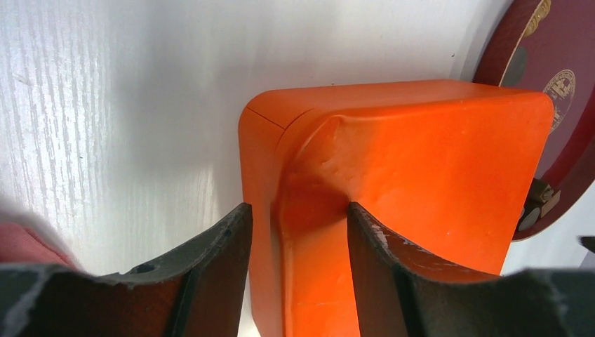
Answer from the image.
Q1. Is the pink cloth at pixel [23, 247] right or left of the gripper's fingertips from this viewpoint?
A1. left

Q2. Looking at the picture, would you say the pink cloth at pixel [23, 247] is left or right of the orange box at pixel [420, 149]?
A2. left

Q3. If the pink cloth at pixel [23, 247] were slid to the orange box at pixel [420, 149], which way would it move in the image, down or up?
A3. up

